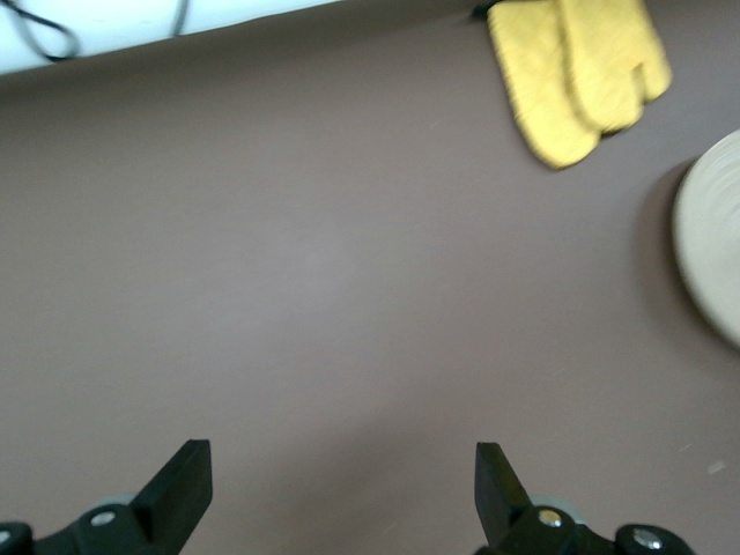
The point at (678,94) is it farther from camera than the point at (658,423)? Reply YES or NO.
Answer:
YES
What distance separates the point at (670,441) from the camera? No need to be exact.
Answer:
The point at (670,441) sits about 21 in away.
Say how far the point at (658,423) is from the point at (613,174). No need to be exact.
Answer:
Around 12 in.
What's the range from the camera to the point at (318,212)? No need to be exact.
Answer:
About 20 in from the camera.
